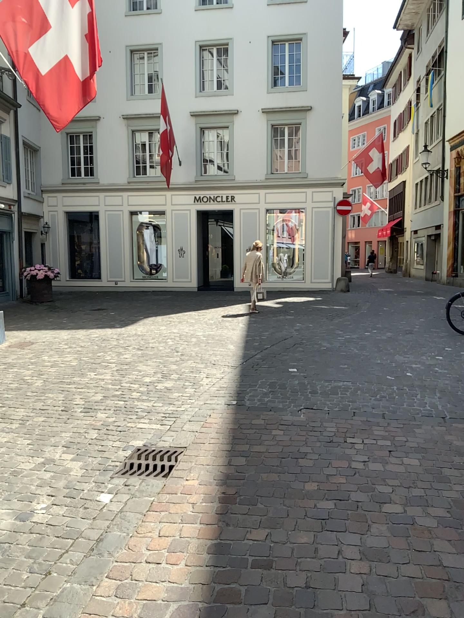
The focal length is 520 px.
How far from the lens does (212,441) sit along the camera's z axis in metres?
3.90

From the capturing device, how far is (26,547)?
8.30 ft

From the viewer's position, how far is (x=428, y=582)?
221 centimetres

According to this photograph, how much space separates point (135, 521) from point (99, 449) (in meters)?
1.10

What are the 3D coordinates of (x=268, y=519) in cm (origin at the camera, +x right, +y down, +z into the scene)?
(19, 112, 274)

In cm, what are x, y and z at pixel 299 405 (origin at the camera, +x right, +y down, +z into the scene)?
(61, 91, 475)

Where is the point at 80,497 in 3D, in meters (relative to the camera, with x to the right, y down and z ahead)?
(-0.90, 1.12, 3.05)

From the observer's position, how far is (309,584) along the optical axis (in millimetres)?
2203

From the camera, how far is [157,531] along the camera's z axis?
2.67 metres

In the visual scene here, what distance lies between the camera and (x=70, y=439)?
3971mm

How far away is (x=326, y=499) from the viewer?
2928 mm

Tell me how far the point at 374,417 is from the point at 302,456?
3.64 ft

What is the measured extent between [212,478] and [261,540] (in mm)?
784

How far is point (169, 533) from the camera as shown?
104 inches

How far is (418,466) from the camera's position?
336 cm
